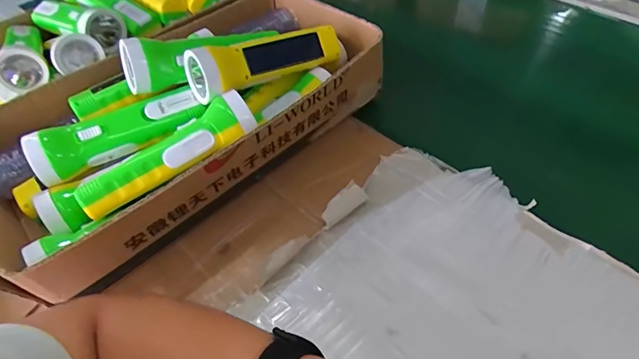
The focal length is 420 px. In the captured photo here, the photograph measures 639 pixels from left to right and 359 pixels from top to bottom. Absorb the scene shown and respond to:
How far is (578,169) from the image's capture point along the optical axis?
1173mm

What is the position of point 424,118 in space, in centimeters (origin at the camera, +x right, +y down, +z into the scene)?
(23.8, -13.9, 94.9)

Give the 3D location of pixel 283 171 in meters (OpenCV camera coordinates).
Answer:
(-0.039, -0.008, 0.454)

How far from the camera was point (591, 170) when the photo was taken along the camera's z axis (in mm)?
1132

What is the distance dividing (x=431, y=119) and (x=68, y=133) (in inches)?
29.02

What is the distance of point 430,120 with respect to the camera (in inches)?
36.61

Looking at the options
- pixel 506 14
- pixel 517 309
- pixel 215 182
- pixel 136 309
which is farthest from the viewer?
pixel 506 14

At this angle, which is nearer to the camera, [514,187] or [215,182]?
[215,182]

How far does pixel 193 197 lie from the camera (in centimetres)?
37.5

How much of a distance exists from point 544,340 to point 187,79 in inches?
15.29

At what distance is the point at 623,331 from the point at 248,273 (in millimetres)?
303

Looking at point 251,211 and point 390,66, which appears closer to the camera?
point 251,211

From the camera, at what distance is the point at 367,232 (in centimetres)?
39.3

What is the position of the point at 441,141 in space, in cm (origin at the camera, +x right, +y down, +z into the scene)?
(28.7, -8.9, 97.9)

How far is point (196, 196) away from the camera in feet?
1.24

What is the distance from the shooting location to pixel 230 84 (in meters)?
0.40

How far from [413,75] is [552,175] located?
0.59m

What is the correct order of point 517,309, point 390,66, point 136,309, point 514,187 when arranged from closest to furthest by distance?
point 136,309 → point 517,309 → point 390,66 → point 514,187

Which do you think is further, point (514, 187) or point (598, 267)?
point (514, 187)

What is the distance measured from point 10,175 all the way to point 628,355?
0.56m

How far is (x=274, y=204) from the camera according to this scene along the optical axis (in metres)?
0.43

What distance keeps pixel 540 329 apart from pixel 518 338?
0.064ft

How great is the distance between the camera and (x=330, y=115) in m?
0.46
